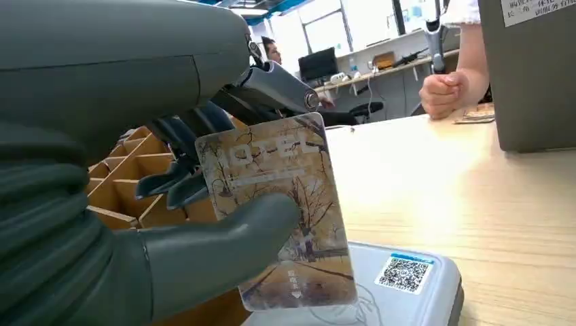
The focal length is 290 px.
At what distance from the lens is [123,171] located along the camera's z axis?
0.718ft
